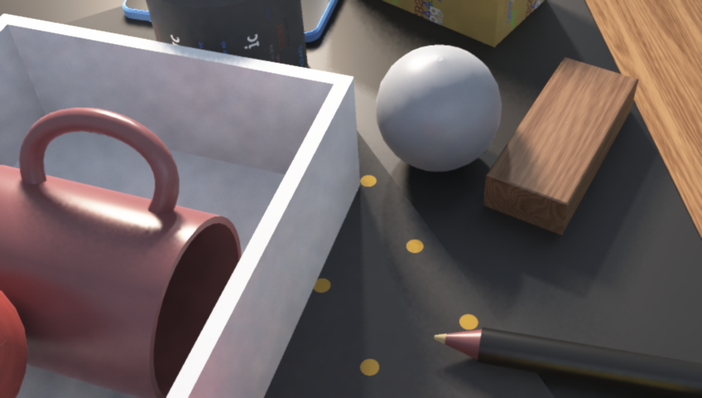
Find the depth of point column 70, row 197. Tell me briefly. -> About 0.356 m from the camera.
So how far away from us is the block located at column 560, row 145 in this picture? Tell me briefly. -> It's roughly 0.446 m from the lens.
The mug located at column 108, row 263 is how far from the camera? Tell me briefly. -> 0.331 m.
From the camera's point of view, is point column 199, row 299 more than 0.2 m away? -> yes
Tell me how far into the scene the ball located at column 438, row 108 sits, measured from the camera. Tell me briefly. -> It's about 0.423 m away.
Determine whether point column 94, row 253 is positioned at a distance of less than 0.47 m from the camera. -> yes
